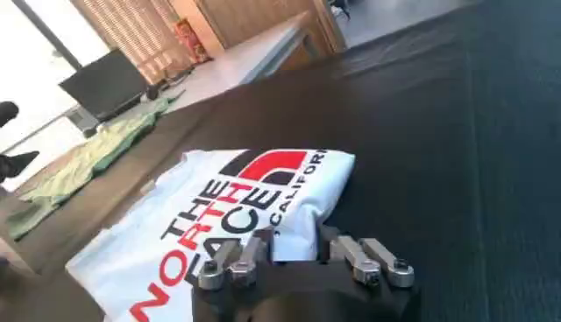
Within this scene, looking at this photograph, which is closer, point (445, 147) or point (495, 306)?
point (495, 306)

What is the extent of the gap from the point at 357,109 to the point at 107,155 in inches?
29.03

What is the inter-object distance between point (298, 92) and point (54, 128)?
274.2 centimetres

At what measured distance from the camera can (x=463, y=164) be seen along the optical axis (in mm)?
210

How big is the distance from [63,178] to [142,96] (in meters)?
0.665

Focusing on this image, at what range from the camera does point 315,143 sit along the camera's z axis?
340mm

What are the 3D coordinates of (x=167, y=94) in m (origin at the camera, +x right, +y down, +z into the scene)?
(-0.485, -0.295, 1.198)

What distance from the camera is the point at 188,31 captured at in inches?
52.75

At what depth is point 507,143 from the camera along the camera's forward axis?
20.4cm

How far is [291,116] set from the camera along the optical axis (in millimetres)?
428

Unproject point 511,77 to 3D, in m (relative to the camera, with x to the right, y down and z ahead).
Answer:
(0.207, -0.079, 0.255)

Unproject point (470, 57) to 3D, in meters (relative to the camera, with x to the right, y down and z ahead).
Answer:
(0.206, -0.119, 0.311)

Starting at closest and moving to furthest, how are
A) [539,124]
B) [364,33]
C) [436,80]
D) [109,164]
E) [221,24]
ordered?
[539,124], [436,80], [109,164], [221,24], [364,33]

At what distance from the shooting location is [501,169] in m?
0.191

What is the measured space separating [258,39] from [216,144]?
805 mm

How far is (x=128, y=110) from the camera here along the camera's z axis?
4.777 feet

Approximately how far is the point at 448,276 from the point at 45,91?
314.6cm

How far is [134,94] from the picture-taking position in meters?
1.471

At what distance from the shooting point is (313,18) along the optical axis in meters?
1.073

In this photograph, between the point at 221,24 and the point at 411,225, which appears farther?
the point at 221,24

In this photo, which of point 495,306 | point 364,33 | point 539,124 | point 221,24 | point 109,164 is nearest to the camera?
point 495,306

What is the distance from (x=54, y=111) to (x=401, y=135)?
3054mm

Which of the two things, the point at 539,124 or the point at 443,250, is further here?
the point at 539,124
